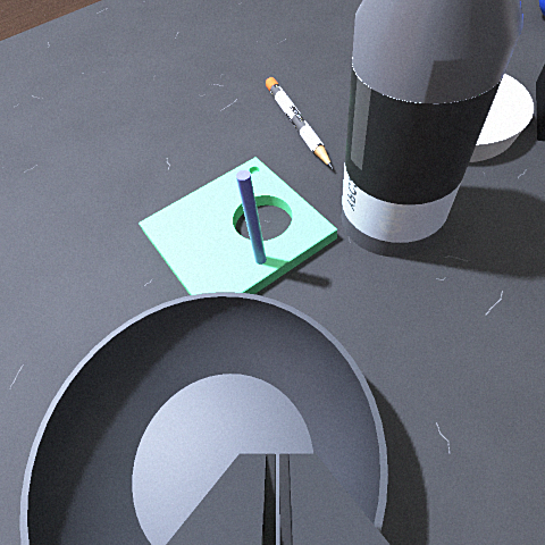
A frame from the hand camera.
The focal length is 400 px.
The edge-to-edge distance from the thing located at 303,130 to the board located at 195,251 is 3.7cm.
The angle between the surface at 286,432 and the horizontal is 0 degrees.
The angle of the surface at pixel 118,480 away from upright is 49 degrees.
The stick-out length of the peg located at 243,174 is 7.0cm.
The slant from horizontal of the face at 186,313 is 73 degrees.
